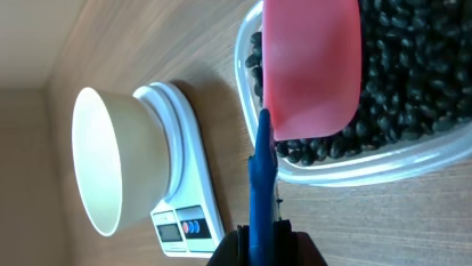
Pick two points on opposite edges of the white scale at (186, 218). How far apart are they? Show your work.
True span ≈ 21.2 cm
Edge pixels: (152, 83), (195, 256)
Span in pixels = √((195 - 152)² + (256 - 83)²) = 178 px
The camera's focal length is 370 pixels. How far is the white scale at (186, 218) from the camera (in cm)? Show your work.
Distance from the camera = focal length · true span / span in pixels = 370 · 21.2 / 178 = 44.1 cm
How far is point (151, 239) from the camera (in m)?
0.581
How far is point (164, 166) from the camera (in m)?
0.401
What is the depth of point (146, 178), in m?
0.379
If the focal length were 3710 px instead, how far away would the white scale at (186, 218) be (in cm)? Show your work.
Distance from the camera = focal length · true span / span in pixels = 3710 · 21.2 / 178 = 441.9 cm
